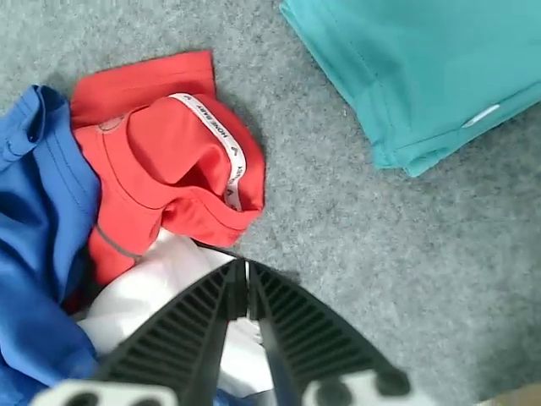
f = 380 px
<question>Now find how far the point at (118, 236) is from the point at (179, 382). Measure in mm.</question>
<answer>167</answer>
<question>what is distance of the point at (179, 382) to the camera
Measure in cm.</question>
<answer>8.1</answer>
